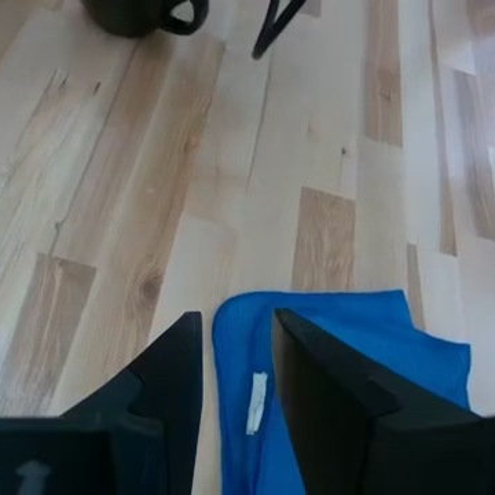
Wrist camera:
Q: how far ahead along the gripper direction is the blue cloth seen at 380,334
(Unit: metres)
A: around 0.167 m
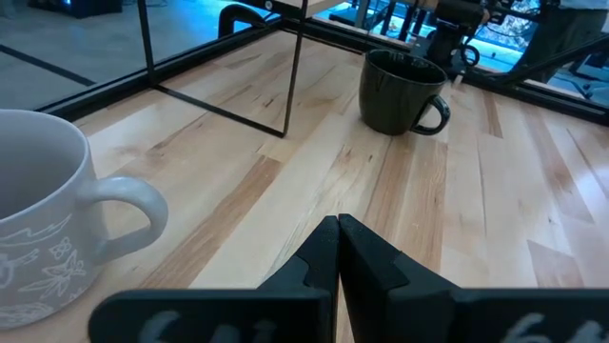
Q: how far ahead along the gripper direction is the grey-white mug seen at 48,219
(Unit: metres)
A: around 0.033 m
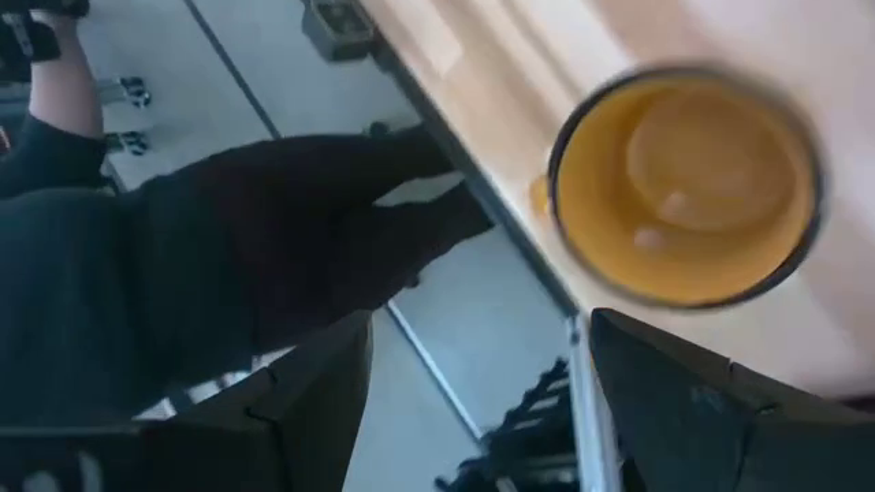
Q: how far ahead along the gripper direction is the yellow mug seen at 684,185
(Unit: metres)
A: around 0.173 m
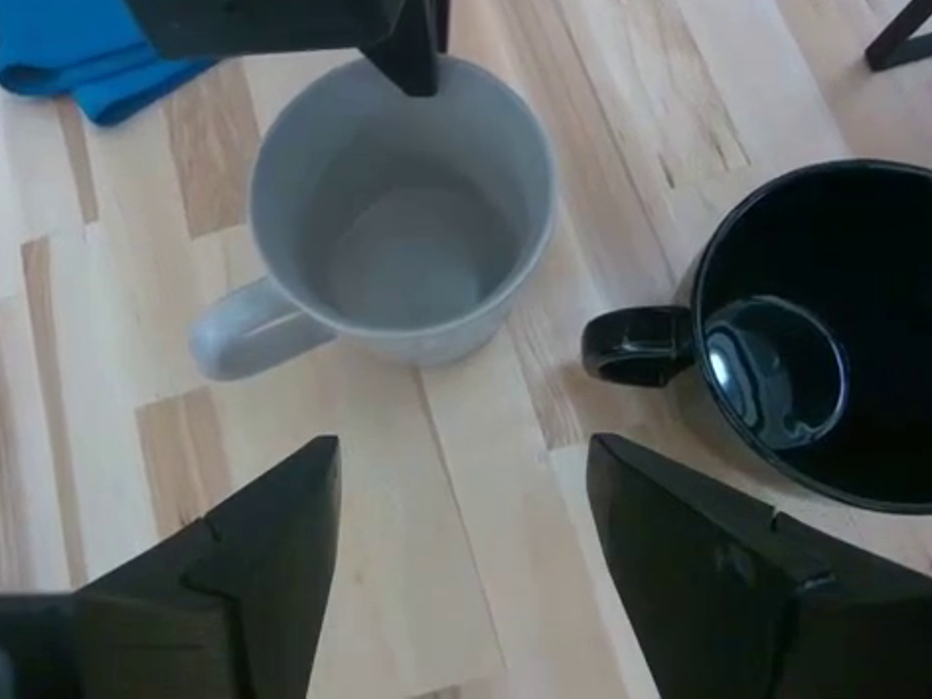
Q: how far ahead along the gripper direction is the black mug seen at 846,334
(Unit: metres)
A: around 0.153 m
